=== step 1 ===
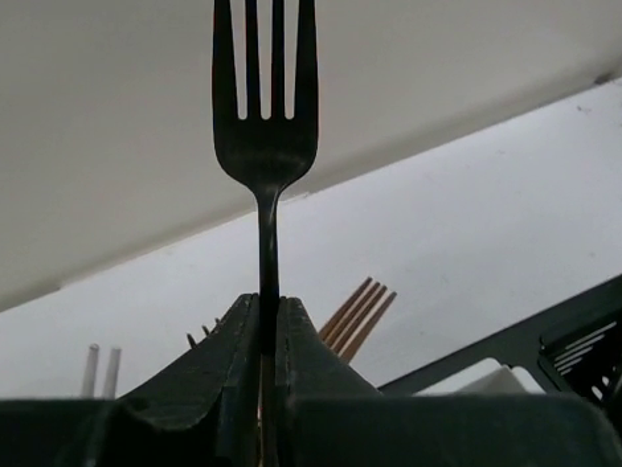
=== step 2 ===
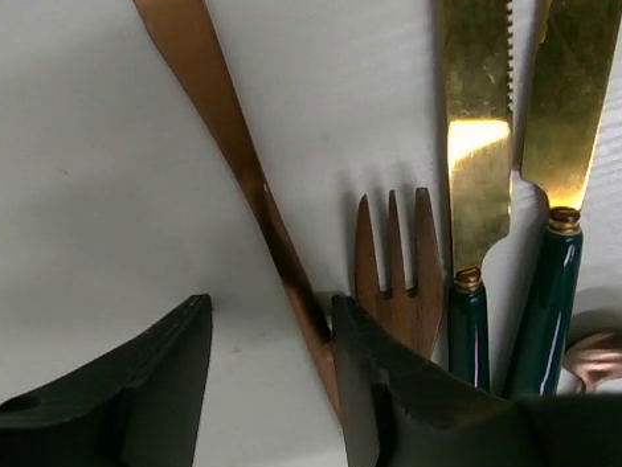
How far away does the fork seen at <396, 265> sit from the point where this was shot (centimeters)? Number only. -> 14.3
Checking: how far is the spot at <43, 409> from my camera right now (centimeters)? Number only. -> 6.8
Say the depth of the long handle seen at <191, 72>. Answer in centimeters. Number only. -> 11.9
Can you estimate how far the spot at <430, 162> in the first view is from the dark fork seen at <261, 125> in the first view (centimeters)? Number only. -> 39.8
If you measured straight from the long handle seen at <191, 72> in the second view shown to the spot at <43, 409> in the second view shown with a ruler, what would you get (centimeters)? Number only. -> 8.0
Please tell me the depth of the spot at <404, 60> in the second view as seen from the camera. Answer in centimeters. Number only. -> 11.7
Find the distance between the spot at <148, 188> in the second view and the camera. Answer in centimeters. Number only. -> 13.4
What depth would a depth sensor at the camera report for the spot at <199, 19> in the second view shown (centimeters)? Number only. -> 11.3
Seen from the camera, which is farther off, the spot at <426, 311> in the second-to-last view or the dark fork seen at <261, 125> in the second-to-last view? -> spot at <426, 311> in the second-to-last view
